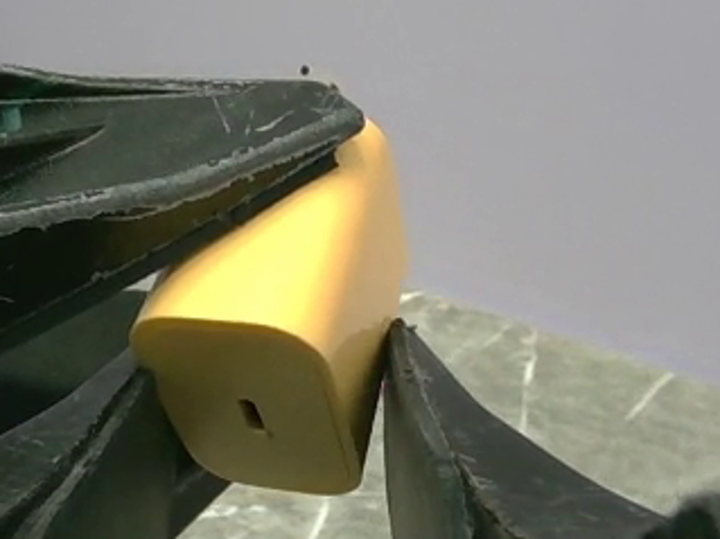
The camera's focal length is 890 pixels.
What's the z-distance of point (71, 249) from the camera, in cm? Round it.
approx. 10 centimetres
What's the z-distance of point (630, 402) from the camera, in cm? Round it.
approx. 58 centimetres
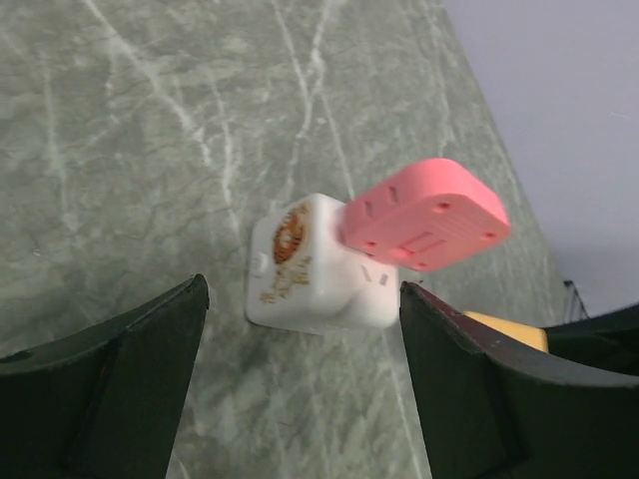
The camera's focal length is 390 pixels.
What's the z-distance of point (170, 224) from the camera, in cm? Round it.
approx. 18 centimetres
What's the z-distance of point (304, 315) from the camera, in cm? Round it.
approx. 17 centimetres
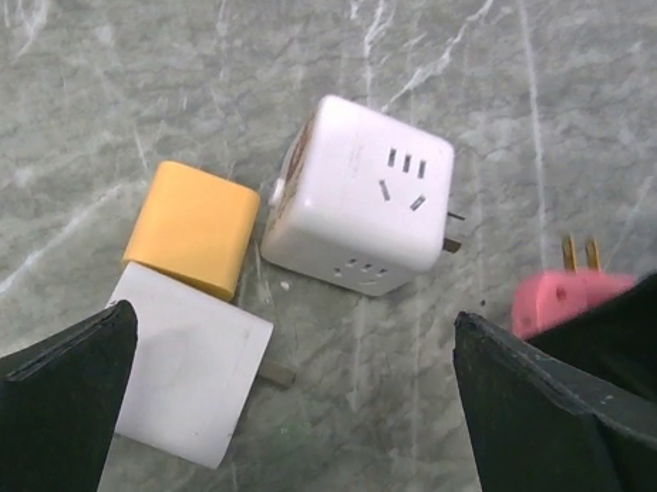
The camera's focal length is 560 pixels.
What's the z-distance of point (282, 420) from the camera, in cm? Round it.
approx. 22 centimetres
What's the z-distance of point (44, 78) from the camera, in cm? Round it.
approx. 23 centimetres
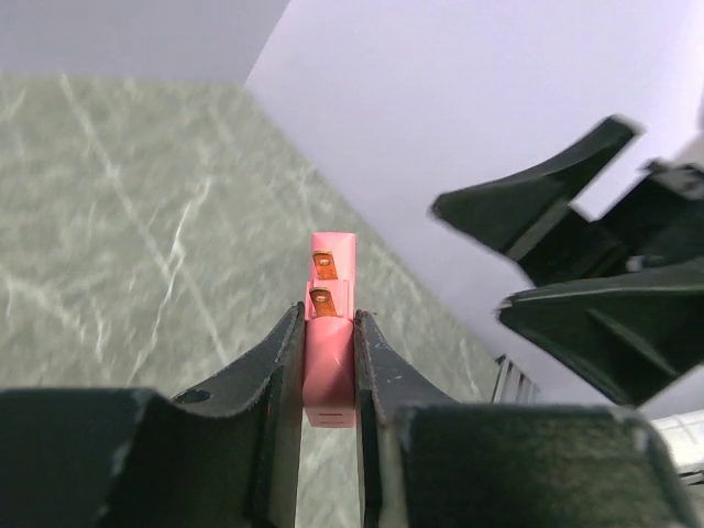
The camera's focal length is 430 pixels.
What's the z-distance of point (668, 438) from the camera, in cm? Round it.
approx. 43 centimetres
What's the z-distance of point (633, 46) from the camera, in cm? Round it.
approx. 56 centimetres
